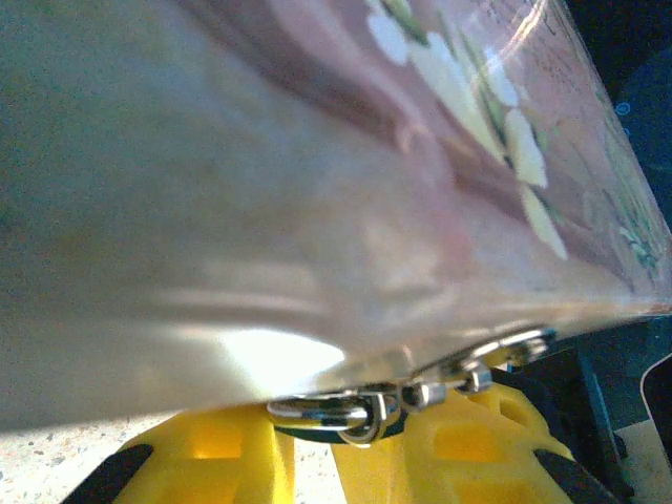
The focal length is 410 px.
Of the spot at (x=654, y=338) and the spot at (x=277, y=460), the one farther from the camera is the spot at (x=654, y=338).
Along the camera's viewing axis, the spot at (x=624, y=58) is 0.58 m out.
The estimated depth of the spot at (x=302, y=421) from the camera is 0.07 m.
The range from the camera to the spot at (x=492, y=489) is 0.06 m.
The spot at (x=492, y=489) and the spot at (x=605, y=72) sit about 0.72 m from each other.
